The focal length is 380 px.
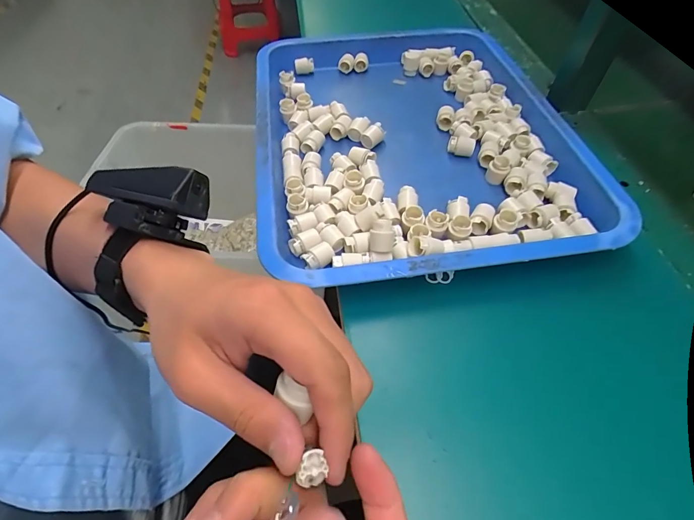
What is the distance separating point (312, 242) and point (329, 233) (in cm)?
1.8

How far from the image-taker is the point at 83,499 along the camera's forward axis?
211 millimetres

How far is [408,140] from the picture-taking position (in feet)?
1.505

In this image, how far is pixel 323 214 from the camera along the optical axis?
36.7cm

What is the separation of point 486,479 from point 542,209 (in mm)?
280

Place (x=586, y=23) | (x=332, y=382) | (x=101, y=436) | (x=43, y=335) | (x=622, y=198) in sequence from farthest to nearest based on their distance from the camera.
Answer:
(x=586, y=23)
(x=622, y=198)
(x=101, y=436)
(x=43, y=335)
(x=332, y=382)

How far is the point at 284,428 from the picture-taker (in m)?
0.151

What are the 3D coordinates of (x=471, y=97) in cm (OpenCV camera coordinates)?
(15.6, -20.4, 47.9)

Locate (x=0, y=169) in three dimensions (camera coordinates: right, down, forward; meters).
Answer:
(-0.231, -0.060, 0.254)

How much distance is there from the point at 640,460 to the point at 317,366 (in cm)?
39.8

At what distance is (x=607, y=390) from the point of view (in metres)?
0.368

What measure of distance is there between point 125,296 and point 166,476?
0.217 metres

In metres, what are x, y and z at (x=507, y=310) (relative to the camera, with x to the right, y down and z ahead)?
(0.146, 0.046, 0.348)

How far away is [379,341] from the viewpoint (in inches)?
14.54

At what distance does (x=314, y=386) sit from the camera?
0.495 feet

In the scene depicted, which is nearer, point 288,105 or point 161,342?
point 161,342

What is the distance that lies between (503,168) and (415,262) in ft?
0.557

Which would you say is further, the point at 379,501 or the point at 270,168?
the point at 270,168

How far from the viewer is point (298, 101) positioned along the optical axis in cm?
47.5

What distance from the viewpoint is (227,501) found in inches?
5.60

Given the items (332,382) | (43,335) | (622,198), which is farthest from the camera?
(622,198)

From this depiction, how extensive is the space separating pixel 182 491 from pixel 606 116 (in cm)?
66.8

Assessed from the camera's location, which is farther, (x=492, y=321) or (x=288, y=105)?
(x=288, y=105)
